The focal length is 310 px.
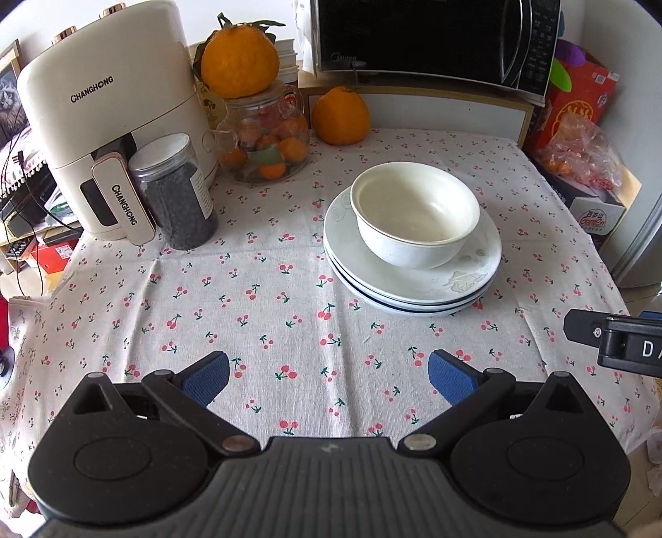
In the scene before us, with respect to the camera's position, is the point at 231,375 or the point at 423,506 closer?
the point at 423,506

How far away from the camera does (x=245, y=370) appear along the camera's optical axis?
0.247 m

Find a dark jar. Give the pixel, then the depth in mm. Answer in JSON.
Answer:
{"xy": [173, 194], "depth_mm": 282}

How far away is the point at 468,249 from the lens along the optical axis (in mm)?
283

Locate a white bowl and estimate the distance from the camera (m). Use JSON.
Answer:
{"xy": [413, 215], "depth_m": 0.293}

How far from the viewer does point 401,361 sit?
248mm

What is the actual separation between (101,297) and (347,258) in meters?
0.296

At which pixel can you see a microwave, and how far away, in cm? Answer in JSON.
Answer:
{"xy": [435, 37], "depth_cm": 36.0}

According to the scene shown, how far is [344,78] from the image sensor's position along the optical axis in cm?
49.0

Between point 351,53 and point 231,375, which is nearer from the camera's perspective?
point 231,375

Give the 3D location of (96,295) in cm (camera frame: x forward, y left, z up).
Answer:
(30.1, 28.8, -1.8)

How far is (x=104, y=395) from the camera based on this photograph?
7.0 centimetres

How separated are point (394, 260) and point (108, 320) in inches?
12.20

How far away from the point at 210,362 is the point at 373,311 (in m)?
0.188

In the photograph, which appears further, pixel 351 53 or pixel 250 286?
pixel 351 53

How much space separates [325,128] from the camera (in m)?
0.445

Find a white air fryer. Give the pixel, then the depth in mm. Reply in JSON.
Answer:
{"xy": [108, 116], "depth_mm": 232}

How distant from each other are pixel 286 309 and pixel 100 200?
0.274 metres

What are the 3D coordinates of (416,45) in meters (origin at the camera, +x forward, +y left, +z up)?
(0.375, -0.142, 0.381)

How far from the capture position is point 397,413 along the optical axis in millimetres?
219

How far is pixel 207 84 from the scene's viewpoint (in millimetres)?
295
